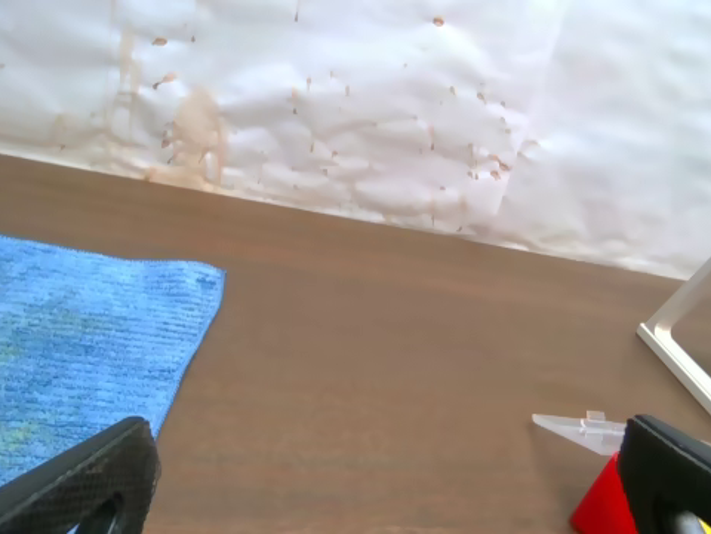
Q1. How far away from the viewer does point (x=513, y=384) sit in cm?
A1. 40.3 centimeters

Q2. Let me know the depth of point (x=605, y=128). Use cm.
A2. 60.0 centimeters

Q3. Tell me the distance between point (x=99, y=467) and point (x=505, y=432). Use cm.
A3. 32.4 centimeters

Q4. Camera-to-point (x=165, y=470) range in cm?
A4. 26.9 centimeters

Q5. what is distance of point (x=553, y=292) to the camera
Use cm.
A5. 57.2 centimeters

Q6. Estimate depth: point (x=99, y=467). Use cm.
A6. 8.5 centimeters

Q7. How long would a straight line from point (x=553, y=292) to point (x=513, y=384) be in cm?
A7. 21.1 centimeters

